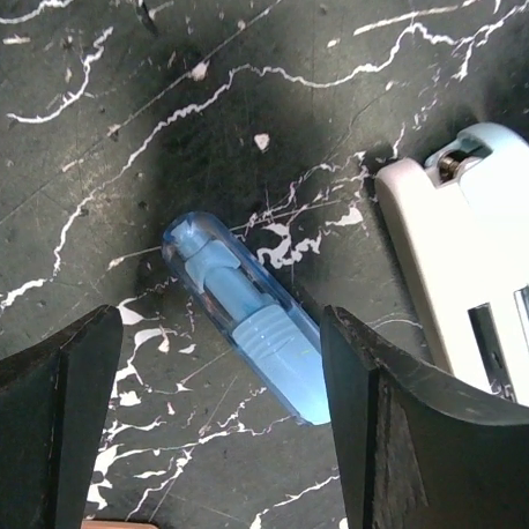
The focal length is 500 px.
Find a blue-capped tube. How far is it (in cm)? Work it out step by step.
Pixel: (255, 312)
Edge pixels: (229, 340), (285, 292)
Size in pixels = √((285 − 229)² + (340 − 292)²) = 74 px
Physical size ≈ 2.4 cm
Distance = focal length × physical size ÷ size in pixels = 500 × 2.4 ÷ 74 = 16.2 cm
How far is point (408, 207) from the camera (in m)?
0.132
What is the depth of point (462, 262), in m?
0.136
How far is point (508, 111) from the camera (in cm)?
14.7
